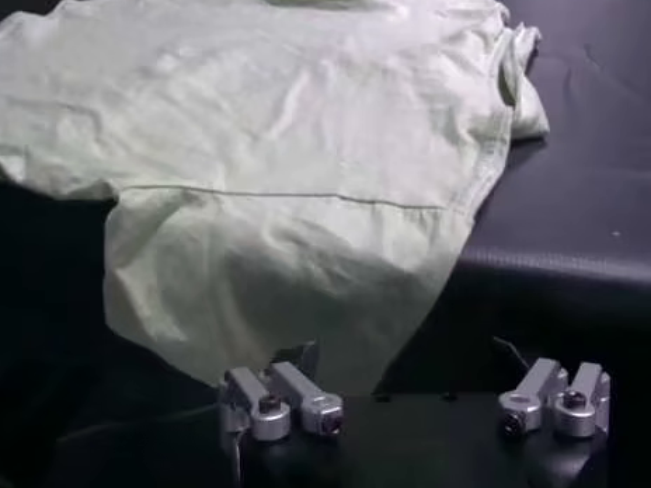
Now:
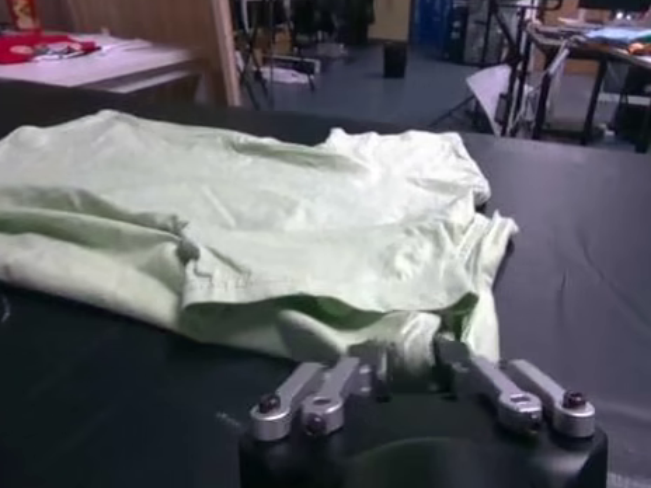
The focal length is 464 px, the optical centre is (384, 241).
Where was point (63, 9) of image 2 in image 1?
out of view
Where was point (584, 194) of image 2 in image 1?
[588, 14]
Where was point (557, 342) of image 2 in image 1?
[565, 109]
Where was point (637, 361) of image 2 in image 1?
[629, 116]
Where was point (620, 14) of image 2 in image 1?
out of view
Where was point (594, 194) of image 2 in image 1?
[598, 13]
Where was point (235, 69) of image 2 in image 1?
out of view
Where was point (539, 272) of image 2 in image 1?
[549, 68]
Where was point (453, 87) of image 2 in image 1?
out of view
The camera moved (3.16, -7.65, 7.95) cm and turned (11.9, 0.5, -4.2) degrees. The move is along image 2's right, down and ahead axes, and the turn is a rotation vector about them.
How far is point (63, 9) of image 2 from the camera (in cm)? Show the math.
Same point in image 1: out of view, so can't triangulate
Depth by eye ≈ 147.0 cm
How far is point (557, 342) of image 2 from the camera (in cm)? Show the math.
Same point in image 1: (565, 109)
Lens distortion: small
Without the rotation = (565, 109) rotated by (-11.9, -0.5, 4.2) degrees = (560, 222)
Disparity in y = 222 − 342 = -120 px
Pixels from centre = 222 − 241 = -19 px
Depth = (focal length × move down − pixels from centre × move ahead) / disparity = (464 × (-7.65) − (-19) × 7.95) / (-120) = (-3549.6 − (-151.05)) / (-120) = -3398.55 / (-120) = 28.3 cm
